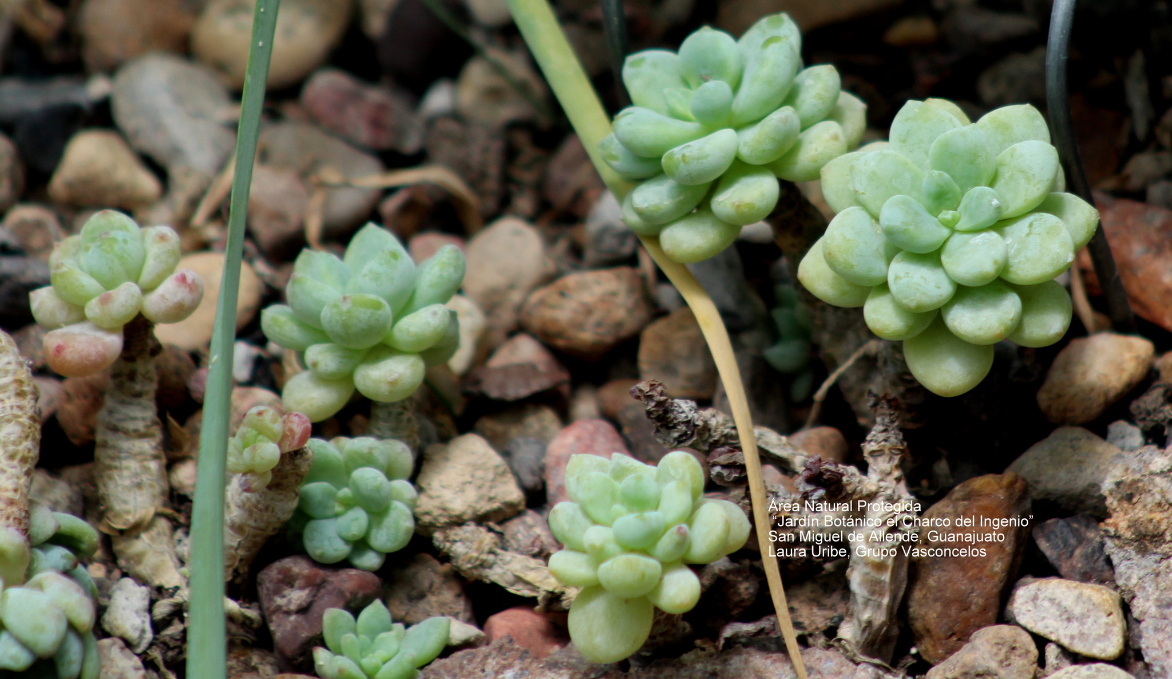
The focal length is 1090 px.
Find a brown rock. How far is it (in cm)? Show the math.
Position in the image: (966, 576)
Edges: (926, 658), (1006, 473)
Apparent size = sqrt((1006 - 926)^2 + (658 - 473)^2) = 202 px
True size ≈ 2.5 cm
Depth = focal length * true size / apparent size = 1090 * 2.5 / 202 = 13.5 cm
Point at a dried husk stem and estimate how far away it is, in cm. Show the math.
Position in the image: (134, 464)
Edges: (127, 325), (145, 580)
Apparent size = sqrt((145 - 127)^2 + (580 - 325)^2) = 256 px
True size ≈ 3.5 cm
Depth = focal length * true size / apparent size = 1090 * 3.5 / 256 = 14.9 cm
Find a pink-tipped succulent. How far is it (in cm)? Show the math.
Position in the image: (110, 289)
Edges: (44, 346), (177, 235)
Apparent size = sqrt((177 - 44)^2 + (346 - 235)^2) = 173 px
True size ≈ 2.2 cm
Depth = focal length * true size / apparent size = 1090 * 2.2 / 173 = 13.9 cm
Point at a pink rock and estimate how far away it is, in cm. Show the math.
Position in the image: (307, 603)
Edges: (271, 632), (356, 569)
Apparent size = sqrt((356 - 271)^2 + (632 - 569)^2) = 106 px
True size ≈ 1.4 cm
Depth = focal length * true size / apparent size = 1090 * 1.4 / 106 = 14.4 cm
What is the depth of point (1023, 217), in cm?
13.3
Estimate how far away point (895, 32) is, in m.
0.220
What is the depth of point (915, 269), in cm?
13.1
